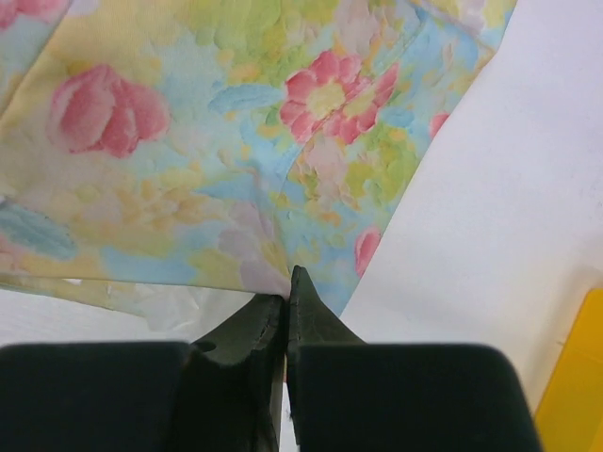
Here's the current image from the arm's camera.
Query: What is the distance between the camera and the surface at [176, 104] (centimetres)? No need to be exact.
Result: The surface at [176, 104] sits about 17 centimetres away.
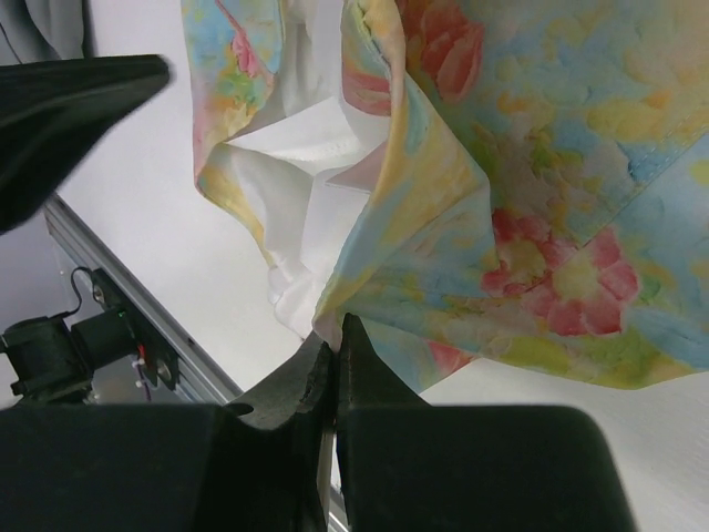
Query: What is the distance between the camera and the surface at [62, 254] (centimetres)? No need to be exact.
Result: The surface at [62, 254] sits about 70 centimetres away.
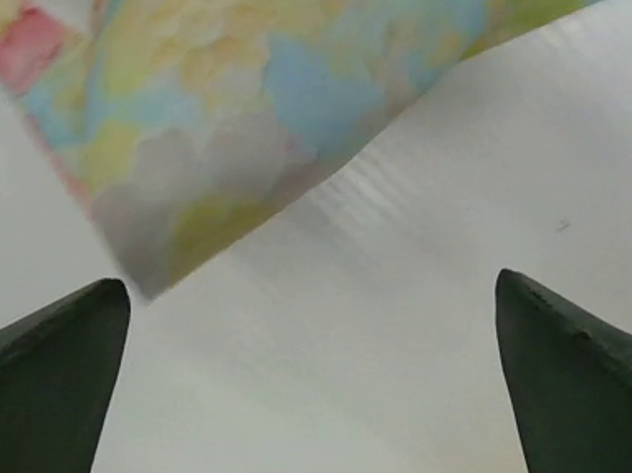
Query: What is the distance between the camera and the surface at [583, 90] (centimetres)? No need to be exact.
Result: The surface at [583, 90] sits about 18 centimetres away.
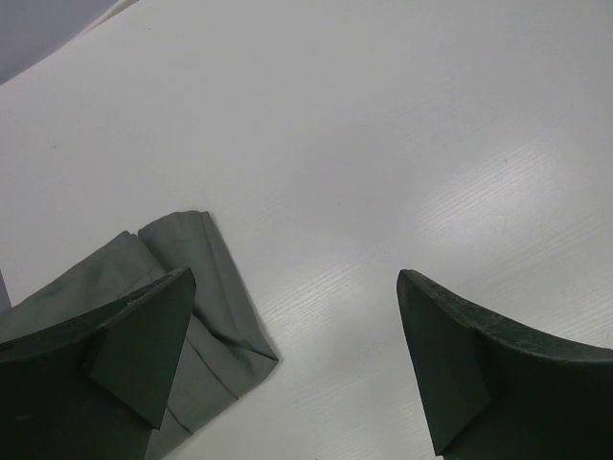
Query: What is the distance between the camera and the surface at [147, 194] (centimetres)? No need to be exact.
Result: The surface at [147, 194] sits about 43 centimetres away.
